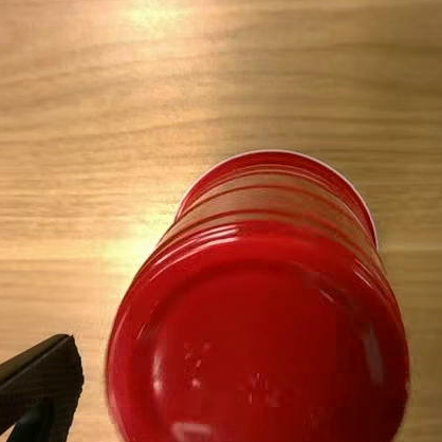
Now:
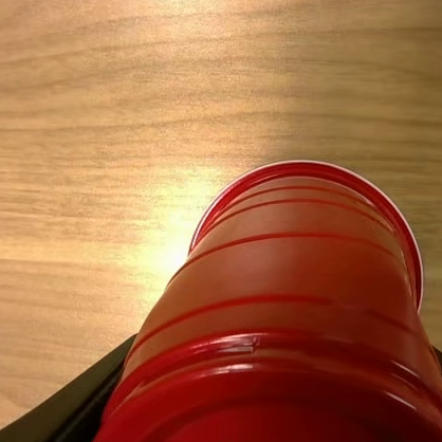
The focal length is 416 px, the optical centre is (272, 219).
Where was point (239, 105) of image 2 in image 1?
[206, 112]
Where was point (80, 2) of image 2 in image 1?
[67, 31]
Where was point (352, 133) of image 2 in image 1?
[303, 131]
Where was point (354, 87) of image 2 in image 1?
[302, 93]
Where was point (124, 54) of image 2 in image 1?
[106, 73]
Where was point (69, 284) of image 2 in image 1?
[61, 279]
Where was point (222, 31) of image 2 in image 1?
[189, 51]
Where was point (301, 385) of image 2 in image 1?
moved
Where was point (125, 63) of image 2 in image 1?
[107, 81]
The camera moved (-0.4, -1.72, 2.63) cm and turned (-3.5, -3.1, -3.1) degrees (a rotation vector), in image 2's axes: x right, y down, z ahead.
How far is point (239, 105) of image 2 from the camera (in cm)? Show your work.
Same point in image 1: (206, 112)
Lens distortion: small
Without the rotation = (206, 112) rotated by (3.5, 3.1, 3.1) degrees = (235, 82)
Disparity in y = 82 - 105 = -23 px
Pixels from centre = 82 - 219 = -137 px
Depth = (focal length × move down - pixels from centre × move ahead) / disparity = (416 × (-1.72) - (-137) × 2.63) / (-23) = (-715.52 - (-360.31)) / (-23) = -355.21 / (-23) = 15.4 cm
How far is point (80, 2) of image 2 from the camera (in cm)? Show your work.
Same point in image 1: (67, 31)
Lens distortion: small
Without the rotation = (67, 31) rotated by (3.5, 3.1, 3.1) degrees = (100, -6)
Disparity in x = 100 - 80 = 20 px
Pixels from centre = 100 - 272 = -172 px
Depth = (focal length × move right - pixels from centre × move ahead) / disparity = (416 × (-0.4) - (-172) × 2.63) / 20 = (-166.4 - (-452.36)) / 20 = 285.96 / 20 = 14.3 cm
